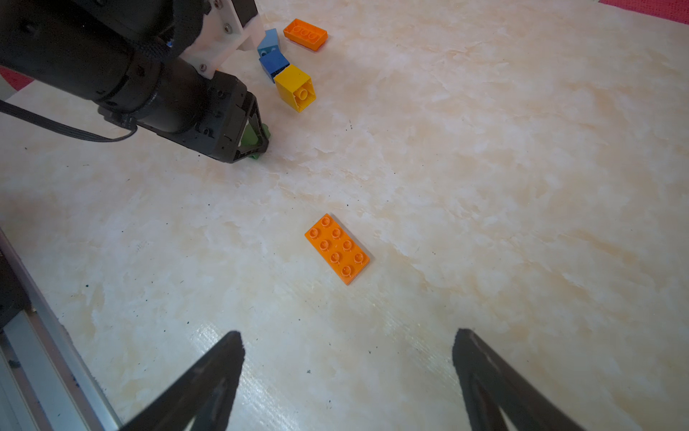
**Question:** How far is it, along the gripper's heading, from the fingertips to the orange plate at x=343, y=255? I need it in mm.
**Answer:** 128 mm

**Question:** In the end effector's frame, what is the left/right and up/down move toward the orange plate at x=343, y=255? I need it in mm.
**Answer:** 5 mm left; 55 mm down

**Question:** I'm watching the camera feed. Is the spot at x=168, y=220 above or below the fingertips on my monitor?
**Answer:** above

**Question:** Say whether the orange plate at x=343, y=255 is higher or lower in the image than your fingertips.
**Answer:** higher

